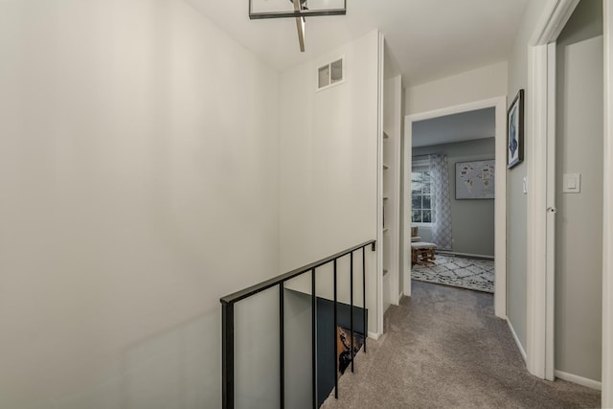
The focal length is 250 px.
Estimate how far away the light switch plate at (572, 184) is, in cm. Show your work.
Endpoints: (571, 173), (571, 193)
Physical size ~ 11.4 cm
Size in the image = 193 - 173 = 20 px
Distance from the camera = focal length * physical size / size in the image = 250 * 11.4 / 20 = 142.5 cm
